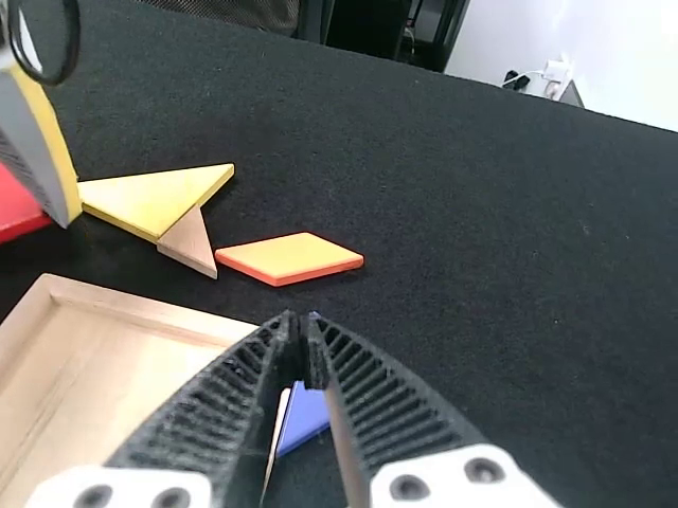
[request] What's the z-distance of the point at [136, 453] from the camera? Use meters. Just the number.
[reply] 0.084
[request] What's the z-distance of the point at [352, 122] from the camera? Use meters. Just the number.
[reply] 0.335
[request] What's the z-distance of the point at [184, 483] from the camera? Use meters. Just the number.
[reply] 0.075
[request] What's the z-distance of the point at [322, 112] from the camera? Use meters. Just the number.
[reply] 0.338
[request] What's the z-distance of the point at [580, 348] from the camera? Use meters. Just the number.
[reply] 0.236
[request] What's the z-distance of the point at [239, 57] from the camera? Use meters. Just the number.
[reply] 0.372
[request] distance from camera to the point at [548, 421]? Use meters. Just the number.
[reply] 0.210
